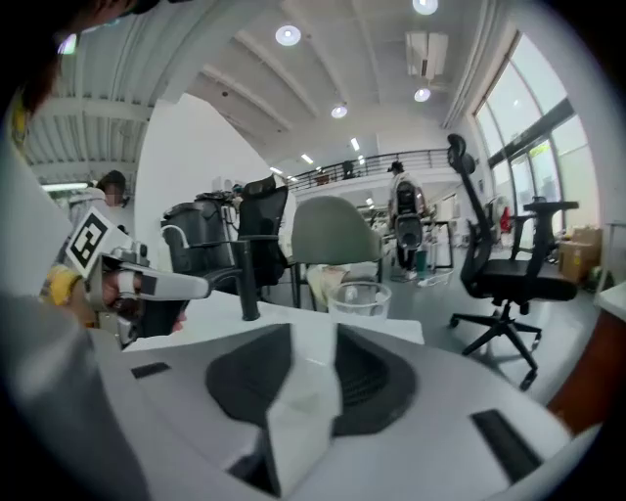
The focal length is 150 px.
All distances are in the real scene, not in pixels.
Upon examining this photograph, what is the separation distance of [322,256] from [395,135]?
654.6 cm

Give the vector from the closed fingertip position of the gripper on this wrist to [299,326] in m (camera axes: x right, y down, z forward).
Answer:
(-0.020, 0.093, 0.158)

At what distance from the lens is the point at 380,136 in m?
4.63

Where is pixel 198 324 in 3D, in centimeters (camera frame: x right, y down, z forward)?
(-27.3, 17.5, 27.3)

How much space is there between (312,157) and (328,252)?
263.56 inches

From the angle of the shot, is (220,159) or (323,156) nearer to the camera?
(220,159)

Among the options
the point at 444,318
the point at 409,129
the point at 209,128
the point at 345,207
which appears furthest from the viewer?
the point at 409,129

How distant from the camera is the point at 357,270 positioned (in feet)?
2.43

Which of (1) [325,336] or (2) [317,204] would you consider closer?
(1) [325,336]

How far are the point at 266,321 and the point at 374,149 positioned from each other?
23.423ft

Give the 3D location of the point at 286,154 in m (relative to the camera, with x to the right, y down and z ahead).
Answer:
(-1.224, -4.261, 5.783)

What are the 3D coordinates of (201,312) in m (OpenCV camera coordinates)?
(-0.306, 0.171, 0.329)

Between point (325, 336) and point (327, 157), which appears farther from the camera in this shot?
point (327, 157)

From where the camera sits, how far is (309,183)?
6.11 meters

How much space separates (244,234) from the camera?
43.64 inches

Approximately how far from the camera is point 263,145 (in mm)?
5530

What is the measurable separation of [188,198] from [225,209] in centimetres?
108.8

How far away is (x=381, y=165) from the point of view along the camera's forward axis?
483.5 centimetres

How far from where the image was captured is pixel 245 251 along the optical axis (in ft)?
0.97

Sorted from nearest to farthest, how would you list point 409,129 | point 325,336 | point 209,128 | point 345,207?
point 325,336 → point 345,207 → point 209,128 → point 409,129

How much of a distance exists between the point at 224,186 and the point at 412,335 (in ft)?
9.54

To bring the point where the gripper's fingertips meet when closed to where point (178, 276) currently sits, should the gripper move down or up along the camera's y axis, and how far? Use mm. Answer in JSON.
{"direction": "up", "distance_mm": 26}

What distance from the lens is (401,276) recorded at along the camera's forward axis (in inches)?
71.49

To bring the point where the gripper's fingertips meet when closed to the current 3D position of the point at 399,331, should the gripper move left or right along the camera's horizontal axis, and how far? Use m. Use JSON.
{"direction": "right", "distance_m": 0.150}

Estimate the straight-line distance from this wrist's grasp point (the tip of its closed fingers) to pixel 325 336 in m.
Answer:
0.16

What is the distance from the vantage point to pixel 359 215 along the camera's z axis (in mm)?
524

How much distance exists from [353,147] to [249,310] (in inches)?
274.28
